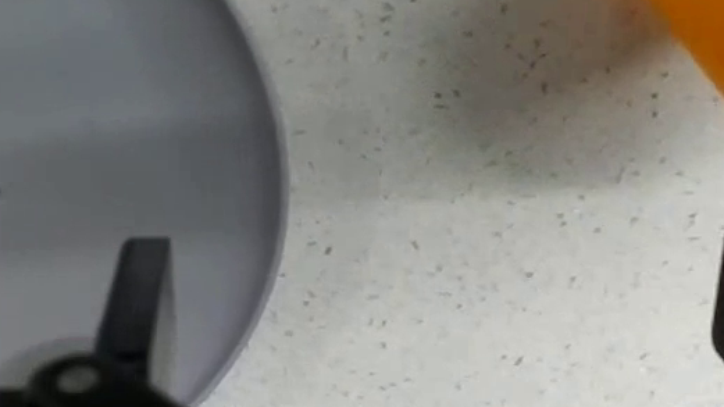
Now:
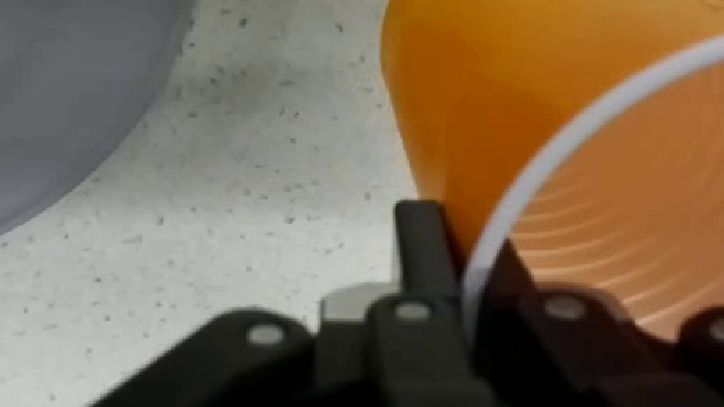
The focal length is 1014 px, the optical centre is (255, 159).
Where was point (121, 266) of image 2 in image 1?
out of view
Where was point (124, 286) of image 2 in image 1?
out of view
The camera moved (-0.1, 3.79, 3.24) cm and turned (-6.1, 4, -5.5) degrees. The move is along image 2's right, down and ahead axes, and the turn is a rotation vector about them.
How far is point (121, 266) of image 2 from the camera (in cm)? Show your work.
In image 1: out of view, so can't triangulate
Depth ≈ 36.3 cm
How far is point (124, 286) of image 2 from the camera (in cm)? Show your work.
In image 1: out of view, so can't triangulate
Depth ≈ 36.9 cm
